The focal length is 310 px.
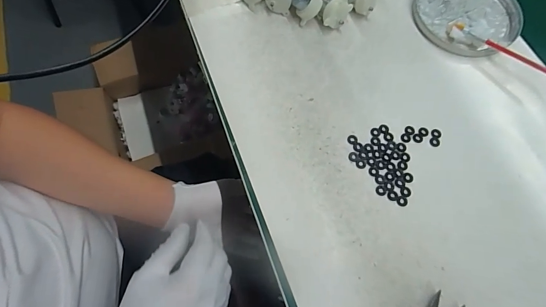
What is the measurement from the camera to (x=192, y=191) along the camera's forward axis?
401mm

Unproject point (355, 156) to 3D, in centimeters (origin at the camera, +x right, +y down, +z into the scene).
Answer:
(8.6, 0.3, 32.8)

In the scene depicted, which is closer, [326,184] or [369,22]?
[326,184]

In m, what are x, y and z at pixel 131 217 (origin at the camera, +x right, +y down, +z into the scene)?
(-0.175, 0.079, 0.386)

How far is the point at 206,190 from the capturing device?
15.95 inches

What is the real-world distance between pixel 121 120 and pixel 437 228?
3.212 feet

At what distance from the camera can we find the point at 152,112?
104.2 cm

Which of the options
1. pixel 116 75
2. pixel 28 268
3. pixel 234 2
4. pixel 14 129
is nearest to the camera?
pixel 28 268

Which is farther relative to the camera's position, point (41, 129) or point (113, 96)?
point (113, 96)

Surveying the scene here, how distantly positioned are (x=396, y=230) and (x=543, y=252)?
0.471ft

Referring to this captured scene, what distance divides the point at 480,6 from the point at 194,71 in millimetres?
845

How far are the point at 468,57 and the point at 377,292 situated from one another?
11.52 inches

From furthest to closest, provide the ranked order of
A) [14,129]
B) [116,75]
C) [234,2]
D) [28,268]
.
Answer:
[116,75] > [234,2] > [14,129] > [28,268]

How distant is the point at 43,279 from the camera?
285 mm

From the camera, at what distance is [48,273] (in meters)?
0.29

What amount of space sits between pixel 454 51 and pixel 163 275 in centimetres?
41.1

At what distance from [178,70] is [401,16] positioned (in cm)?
83.6

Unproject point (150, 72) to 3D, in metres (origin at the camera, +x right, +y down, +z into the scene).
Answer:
(-0.427, -0.281, 1.065)

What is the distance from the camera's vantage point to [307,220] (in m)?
0.31

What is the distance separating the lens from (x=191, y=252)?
303mm

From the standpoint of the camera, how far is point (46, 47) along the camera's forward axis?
48.85 inches

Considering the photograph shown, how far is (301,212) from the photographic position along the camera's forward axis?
308mm

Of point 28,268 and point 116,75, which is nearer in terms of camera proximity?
point 28,268
